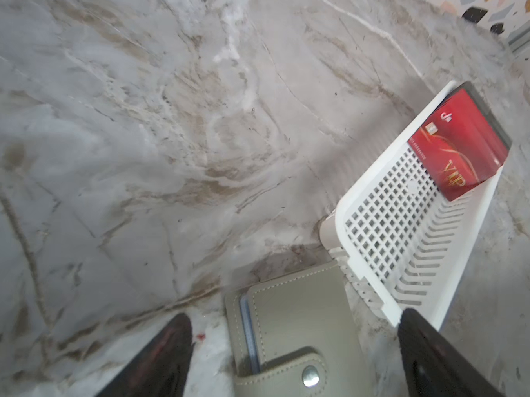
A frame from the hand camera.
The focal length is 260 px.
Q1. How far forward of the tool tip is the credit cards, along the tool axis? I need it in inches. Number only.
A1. 7.7

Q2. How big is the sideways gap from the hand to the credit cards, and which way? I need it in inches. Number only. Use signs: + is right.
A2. 6.7

